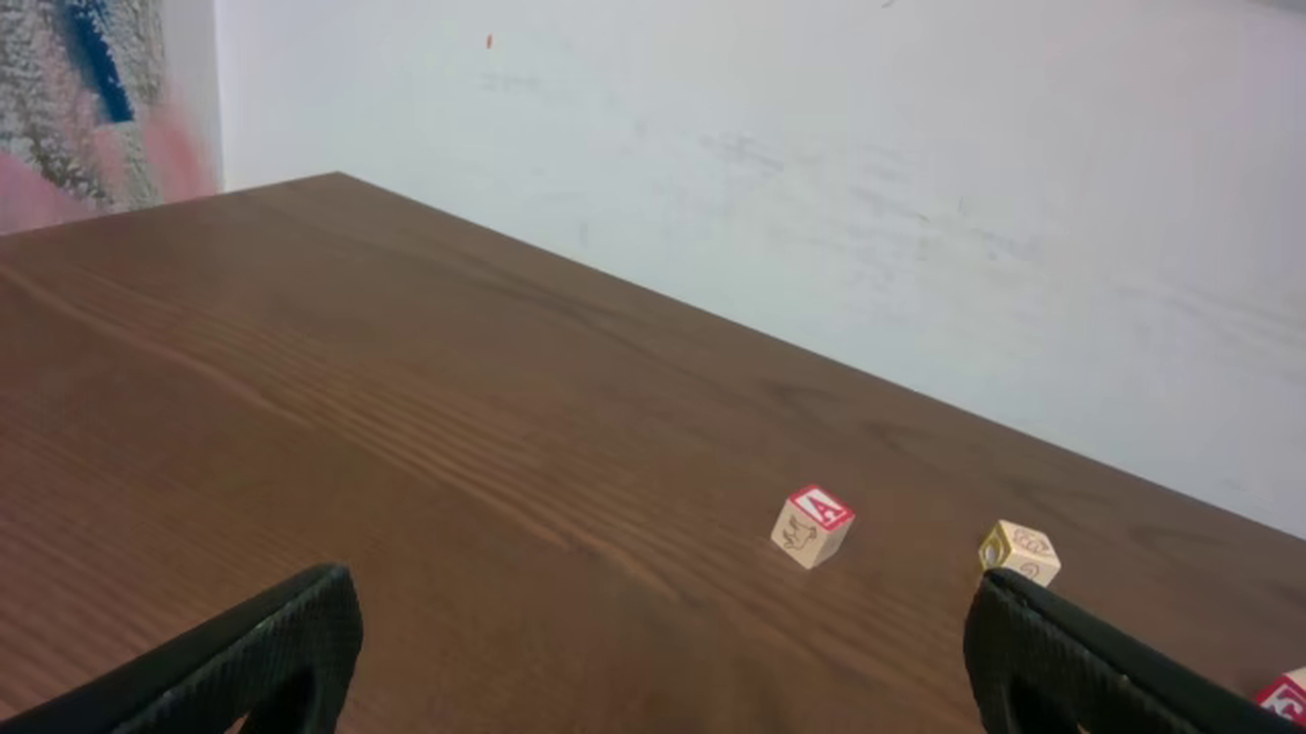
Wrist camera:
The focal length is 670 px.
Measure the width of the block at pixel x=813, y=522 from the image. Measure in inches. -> About 1.5 inches.
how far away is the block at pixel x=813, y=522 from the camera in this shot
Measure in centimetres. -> 36.3 centimetres.
